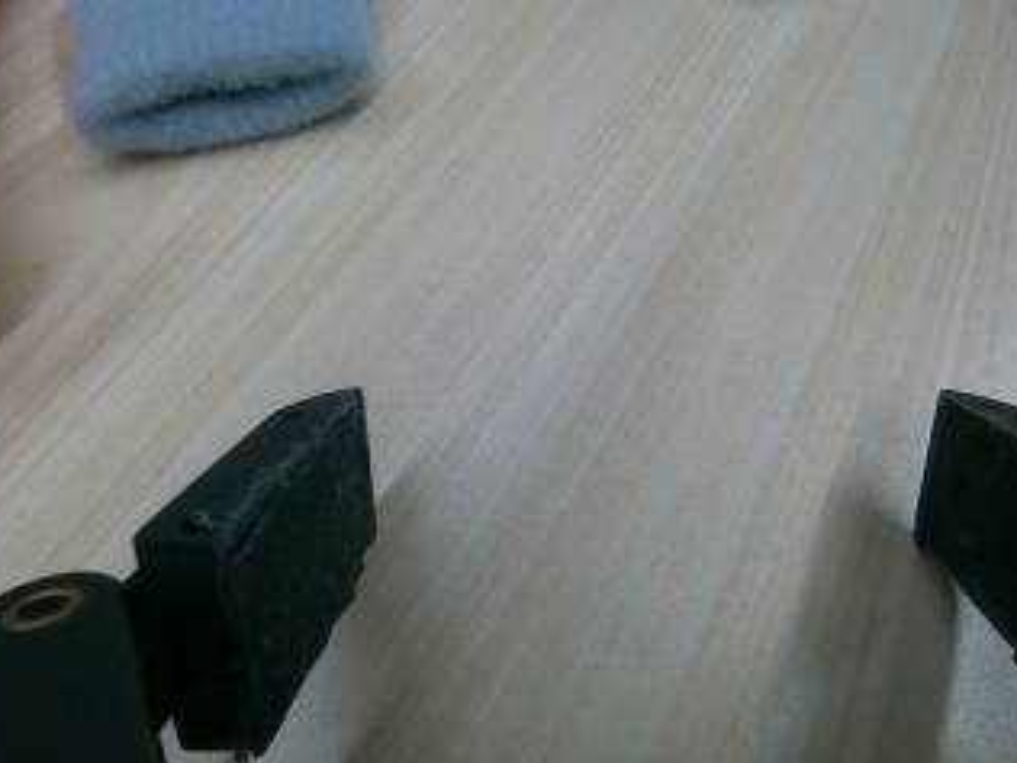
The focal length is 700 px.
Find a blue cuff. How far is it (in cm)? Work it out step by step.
Position in the image: (201, 72)
Endpoints: (72, 75), (368, 75)
Size in pixels = 368 - 72 = 296 px
True size ≈ 5.3 cm
Depth = focal length · true size / size in pixels = 700 · 5.3 / 296 = 12.5 cm
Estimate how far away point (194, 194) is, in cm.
13.5
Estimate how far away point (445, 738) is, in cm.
9.2
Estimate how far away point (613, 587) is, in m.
0.101
